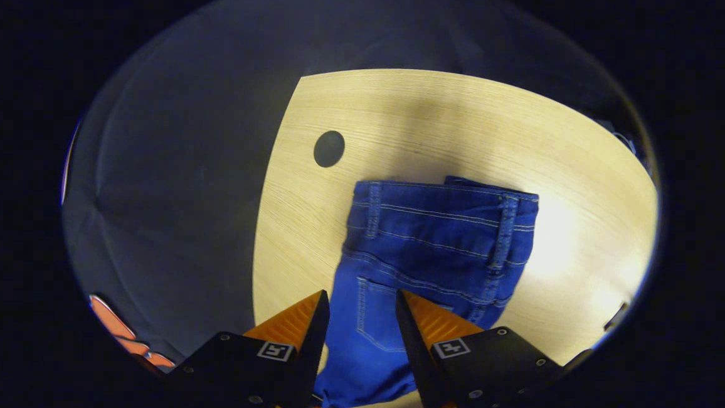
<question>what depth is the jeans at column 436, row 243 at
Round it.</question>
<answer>About 17 centimeters.</answer>
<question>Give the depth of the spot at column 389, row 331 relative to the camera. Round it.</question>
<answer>About 19 centimeters.</answer>
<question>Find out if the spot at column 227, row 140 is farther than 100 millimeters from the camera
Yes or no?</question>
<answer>Yes.</answer>
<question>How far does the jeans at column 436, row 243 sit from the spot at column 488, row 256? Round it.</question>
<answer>About 5 centimeters.</answer>
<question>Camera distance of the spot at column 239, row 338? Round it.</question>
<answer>About 6 centimeters.</answer>
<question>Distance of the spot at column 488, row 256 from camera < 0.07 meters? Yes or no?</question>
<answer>No.</answer>
